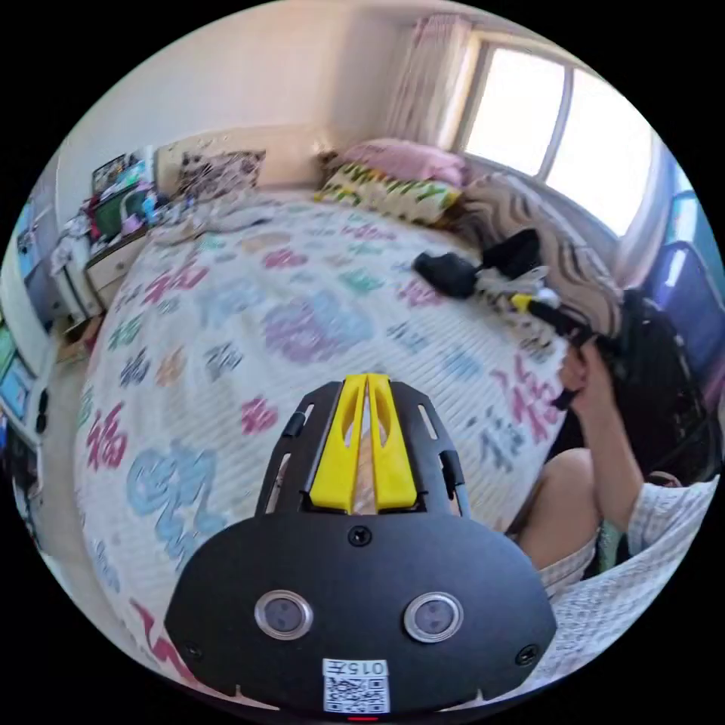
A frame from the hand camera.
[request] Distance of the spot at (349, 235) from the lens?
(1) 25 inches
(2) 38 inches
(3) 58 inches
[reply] 1
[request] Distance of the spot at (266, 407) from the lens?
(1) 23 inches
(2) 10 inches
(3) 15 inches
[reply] 2
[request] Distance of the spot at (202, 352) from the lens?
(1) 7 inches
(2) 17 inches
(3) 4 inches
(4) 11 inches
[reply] 4
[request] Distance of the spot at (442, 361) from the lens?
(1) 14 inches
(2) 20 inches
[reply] 1
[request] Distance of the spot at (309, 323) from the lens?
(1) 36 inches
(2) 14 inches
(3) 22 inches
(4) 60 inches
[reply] 2
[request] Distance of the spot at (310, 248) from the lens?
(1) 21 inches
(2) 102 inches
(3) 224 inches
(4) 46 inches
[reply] 1
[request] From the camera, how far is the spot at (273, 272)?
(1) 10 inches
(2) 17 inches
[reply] 2
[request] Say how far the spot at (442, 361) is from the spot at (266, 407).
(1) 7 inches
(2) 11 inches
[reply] 2
